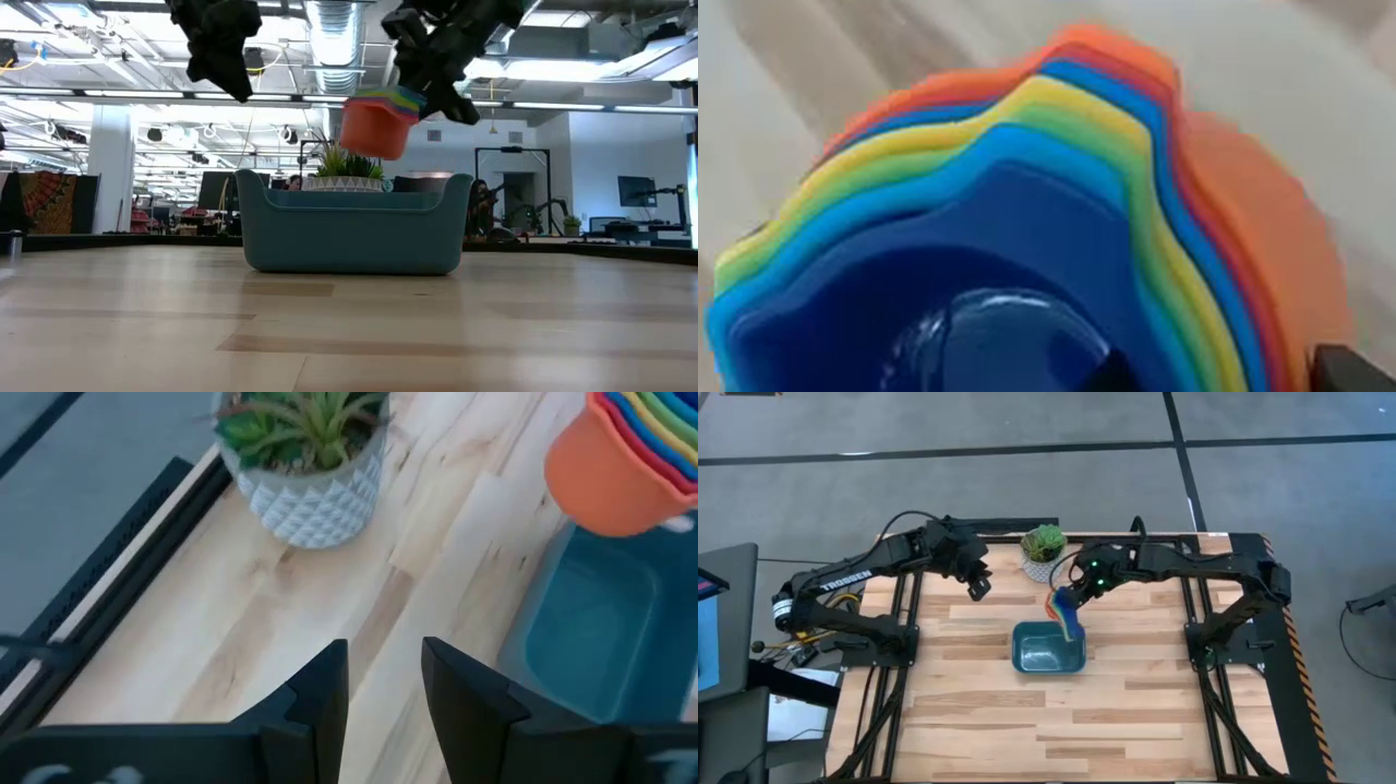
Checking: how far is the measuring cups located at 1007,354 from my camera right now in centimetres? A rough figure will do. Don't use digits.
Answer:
Twelve centimetres
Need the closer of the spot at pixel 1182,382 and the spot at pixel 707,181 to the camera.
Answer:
The spot at pixel 1182,382
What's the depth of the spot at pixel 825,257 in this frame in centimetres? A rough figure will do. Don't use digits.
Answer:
Eleven centimetres
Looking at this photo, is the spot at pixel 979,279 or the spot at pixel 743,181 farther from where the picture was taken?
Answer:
The spot at pixel 743,181
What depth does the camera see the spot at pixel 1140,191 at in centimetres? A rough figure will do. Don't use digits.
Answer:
Ten centimetres
